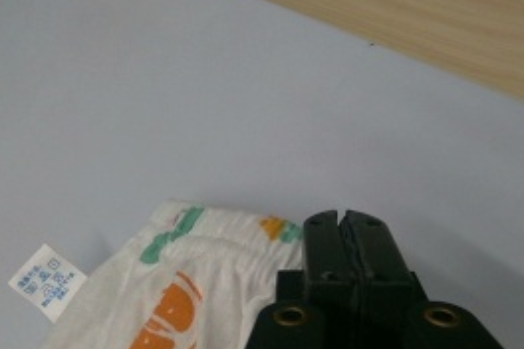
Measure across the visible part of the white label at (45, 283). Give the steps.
Real span ~ 2.3 cm
Opposite edges: (31, 301), (65, 260)
Span in the image = sqrt((65 - 31)**2 + (301 - 260)**2) = 53 px
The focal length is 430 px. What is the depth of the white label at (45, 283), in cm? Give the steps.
Distance from the camera = focal length * real span / span in the image = 430 * 2.3 / 53 = 18.7 cm
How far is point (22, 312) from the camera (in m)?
0.19
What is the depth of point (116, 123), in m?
0.24
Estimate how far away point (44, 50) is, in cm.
29.7
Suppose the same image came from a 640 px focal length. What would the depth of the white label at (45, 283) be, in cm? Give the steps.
Distance from the camera = focal length * real span / span in the image = 640 * 2.3 / 53 = 27.8 cm
